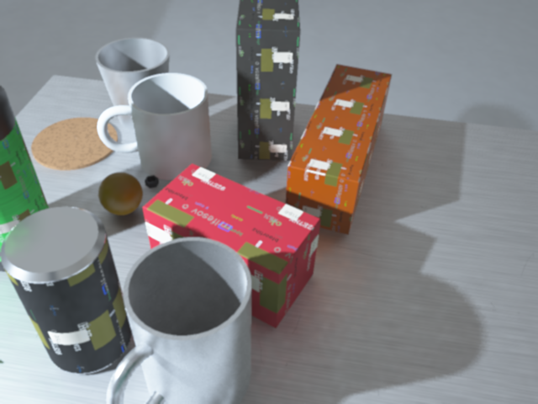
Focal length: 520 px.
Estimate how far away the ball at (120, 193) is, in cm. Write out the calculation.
Real span ≈ 4.1 cm
Edge pixels: (98, 193), (142, 193)
Span in the image = 142 - 98 = 44 px
Distance from the camera = focal length * real span / span in the image = 520 * 4.1 / 44 = 48.5 cm
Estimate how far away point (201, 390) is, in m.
0.342
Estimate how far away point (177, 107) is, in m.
0.593
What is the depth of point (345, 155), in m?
0.493
